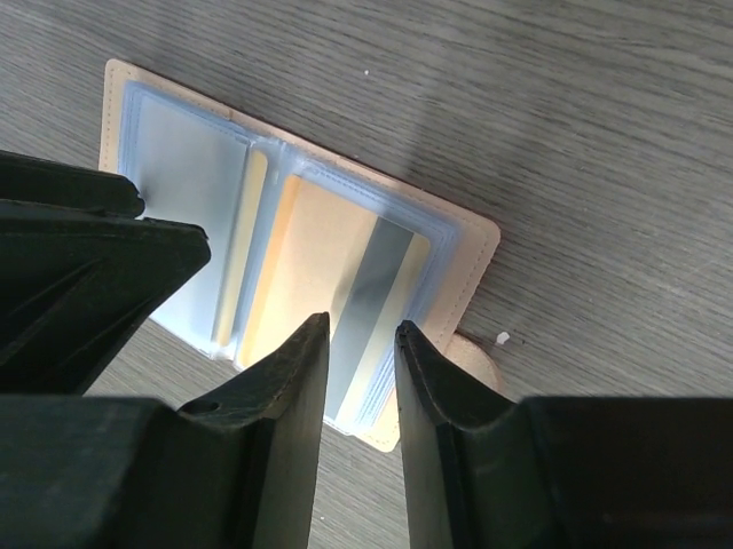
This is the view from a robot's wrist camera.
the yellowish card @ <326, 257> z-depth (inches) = 6.3
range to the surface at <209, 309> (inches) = 7.4
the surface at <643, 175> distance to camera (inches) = 4.7
